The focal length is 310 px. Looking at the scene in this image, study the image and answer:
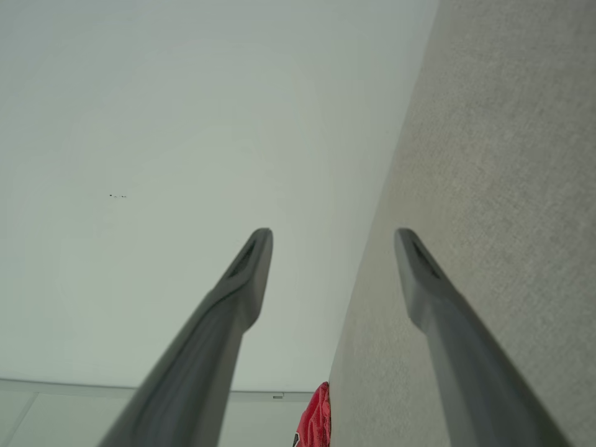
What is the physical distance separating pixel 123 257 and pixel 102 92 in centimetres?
38.8

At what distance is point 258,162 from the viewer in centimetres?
63.7

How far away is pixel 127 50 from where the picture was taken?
54.1 centimetres

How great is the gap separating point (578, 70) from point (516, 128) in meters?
0.040

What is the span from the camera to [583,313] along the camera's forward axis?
11.4 cm

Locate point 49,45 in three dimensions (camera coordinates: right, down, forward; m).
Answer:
(-0.425, -0.306, 0.538)

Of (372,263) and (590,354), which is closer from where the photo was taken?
(590,354)

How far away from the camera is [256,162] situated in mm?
635

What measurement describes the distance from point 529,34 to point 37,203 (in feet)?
2.935

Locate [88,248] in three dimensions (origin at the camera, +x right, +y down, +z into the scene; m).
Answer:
(-0.501, 0.060, 0.771)

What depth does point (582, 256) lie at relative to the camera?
0.380 ft

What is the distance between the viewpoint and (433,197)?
24.7cm

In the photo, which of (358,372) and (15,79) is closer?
(358,372)

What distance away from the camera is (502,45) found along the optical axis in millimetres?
176

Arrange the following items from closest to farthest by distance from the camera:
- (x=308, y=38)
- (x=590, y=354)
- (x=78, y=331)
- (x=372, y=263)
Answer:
(x=590, y=354)
(x=372, y=263)
(x=308, y=38)
(x=78, y=331)

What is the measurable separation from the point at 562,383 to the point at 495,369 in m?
0.109

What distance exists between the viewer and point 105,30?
20.70 inches

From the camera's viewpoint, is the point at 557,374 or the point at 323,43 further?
the point at 323,43

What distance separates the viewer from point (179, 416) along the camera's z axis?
0.194 ft

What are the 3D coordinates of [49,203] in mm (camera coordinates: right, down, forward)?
(-541, -43, 703)

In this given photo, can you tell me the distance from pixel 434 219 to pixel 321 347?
0.827m

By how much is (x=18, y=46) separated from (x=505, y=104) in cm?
74.8

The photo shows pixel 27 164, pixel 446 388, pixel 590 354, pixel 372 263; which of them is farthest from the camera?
pixel 27 164
